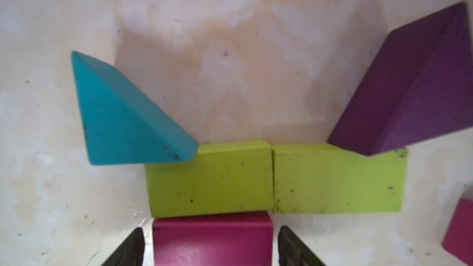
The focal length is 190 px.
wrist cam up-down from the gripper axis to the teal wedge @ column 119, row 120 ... 6 centimetres up
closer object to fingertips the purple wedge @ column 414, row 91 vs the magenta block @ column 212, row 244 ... the magenta block
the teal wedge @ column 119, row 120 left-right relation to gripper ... left
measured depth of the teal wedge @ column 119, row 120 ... 7 centimetres
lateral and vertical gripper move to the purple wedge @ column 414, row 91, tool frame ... 7 centimetres right / 7 centimetres up
